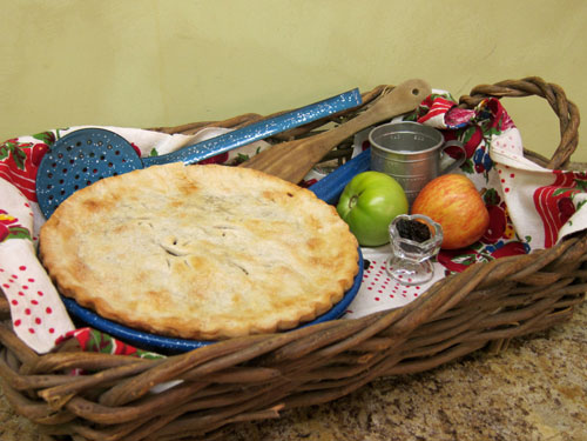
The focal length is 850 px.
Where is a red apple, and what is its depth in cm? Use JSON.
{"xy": [453, 209], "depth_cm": 77.5}
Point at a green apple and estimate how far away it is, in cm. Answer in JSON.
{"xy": [371, 206], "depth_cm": 76.8}
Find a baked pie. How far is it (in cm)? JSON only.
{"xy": [200, 251], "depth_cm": 69.0}
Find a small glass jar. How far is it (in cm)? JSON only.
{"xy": [413, 252], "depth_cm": 74.0}
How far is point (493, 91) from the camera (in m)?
0.815
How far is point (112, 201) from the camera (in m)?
0.739
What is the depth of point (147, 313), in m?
0.625
